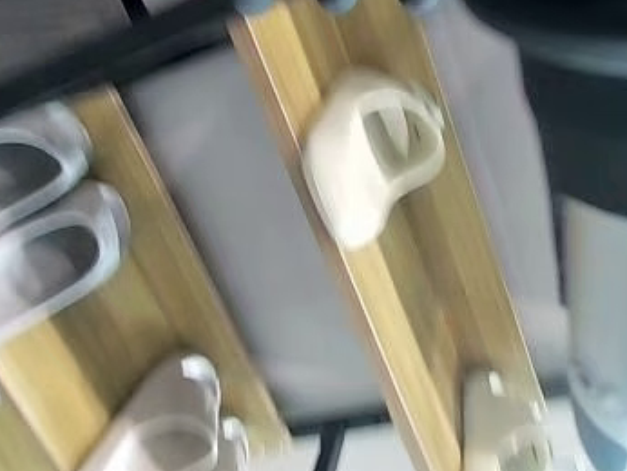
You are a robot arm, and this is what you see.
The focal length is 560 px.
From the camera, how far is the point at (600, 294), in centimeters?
Seen from the camera, the point at (600, 294) lies at a depth of 9.7 centimetres.

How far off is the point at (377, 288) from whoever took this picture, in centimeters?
The depth of the point at (377, 288) is 47.7 centimetres.

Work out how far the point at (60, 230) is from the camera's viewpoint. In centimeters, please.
The point at (60, 230) sits 59.5 centimetres from the camera.

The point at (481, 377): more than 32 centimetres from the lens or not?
Yes

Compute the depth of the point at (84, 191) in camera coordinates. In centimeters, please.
The point at (84, 191) sits 62.5 centimetres from the camera.

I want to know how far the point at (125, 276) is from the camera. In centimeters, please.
Seen from the camera, the point at (125, 276) lies at a depth of 72.0 centimetres.

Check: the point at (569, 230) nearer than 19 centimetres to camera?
Yes

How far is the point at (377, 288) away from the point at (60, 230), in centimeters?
Between the point at (377, 288) and the point at (60, 230), the distance is 34.5 centimetres.

